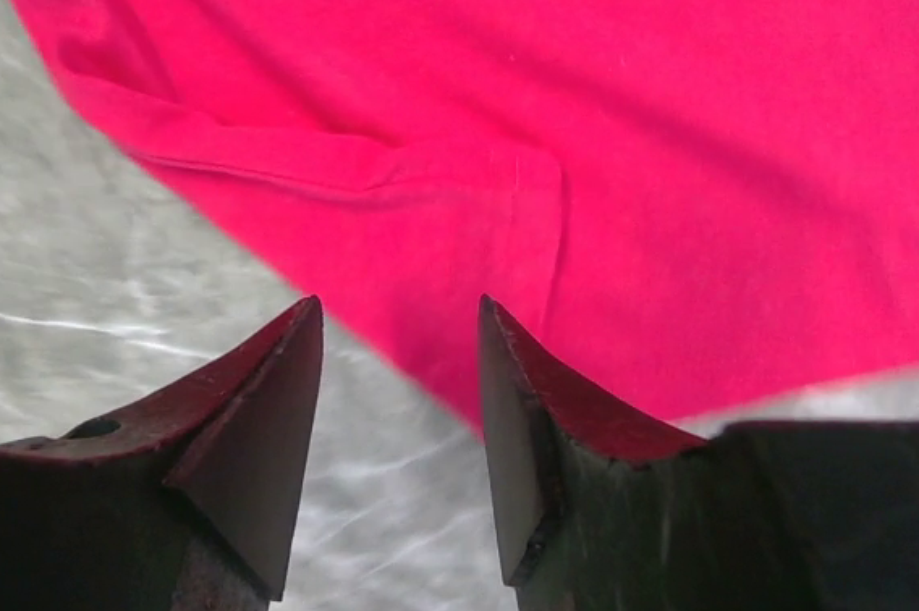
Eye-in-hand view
<question>If we only count the gripper's forward direction, how far is the crimson cloth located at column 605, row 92 from the fingertips?
(A) 0.035 meters
(B) 0.049 meters
(C) 0.069 meters</question>
<answer>C</answer>
<question>What side-to-side motion aligns the claw with the crimson cloth?
(A) 0.059 meters left
(B) 0.059 meters right</question>
<answer>B</answer>
